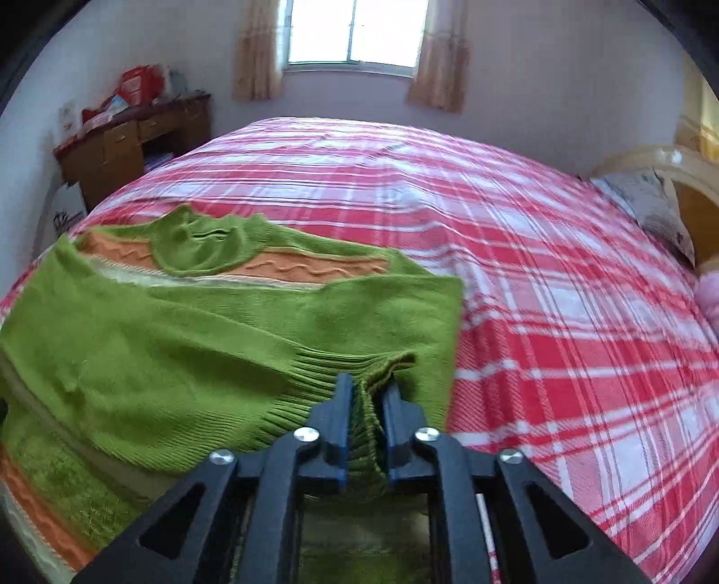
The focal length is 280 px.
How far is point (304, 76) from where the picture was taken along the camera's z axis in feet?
4.535

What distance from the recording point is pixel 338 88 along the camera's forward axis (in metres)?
1.447

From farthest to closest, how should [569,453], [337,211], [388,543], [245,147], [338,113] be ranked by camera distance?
[338,113], [245,147], [337,211], [569,453], [388,543]

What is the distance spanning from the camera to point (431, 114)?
1506mm

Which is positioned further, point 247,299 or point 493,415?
point 247,299

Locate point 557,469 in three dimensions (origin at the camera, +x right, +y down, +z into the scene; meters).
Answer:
(0.108, 0.088, 0.105)

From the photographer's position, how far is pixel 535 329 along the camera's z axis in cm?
18.2

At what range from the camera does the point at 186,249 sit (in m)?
0.210

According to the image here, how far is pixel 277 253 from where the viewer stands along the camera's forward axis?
0.705 ft

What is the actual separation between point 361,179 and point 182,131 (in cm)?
187.7

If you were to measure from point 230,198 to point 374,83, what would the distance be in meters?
1.796

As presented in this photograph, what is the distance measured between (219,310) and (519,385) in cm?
19.0

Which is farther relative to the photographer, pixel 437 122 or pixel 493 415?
pixel 437 122

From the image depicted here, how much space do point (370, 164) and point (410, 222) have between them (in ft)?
0.705

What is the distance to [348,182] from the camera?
349 millimetres

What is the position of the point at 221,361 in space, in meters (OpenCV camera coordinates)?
(-0.072, 0.027, 0.129)

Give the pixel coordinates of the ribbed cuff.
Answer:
[373, 373]

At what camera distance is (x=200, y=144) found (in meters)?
1.547
